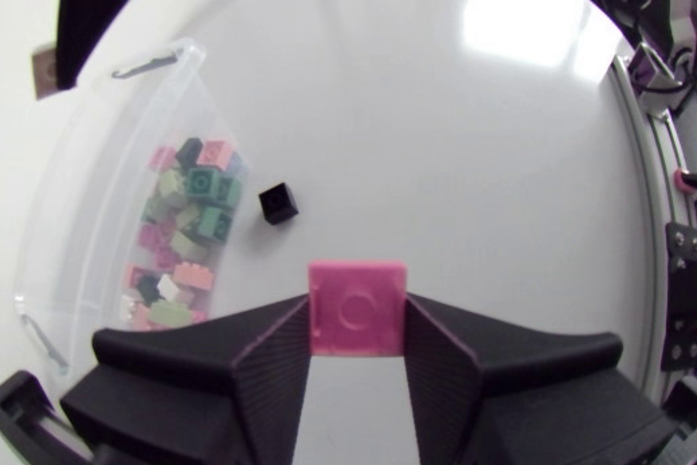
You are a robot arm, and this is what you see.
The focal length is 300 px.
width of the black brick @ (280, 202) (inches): 1.4
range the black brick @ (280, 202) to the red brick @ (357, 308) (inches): 8.7
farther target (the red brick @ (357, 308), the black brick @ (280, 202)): black brick
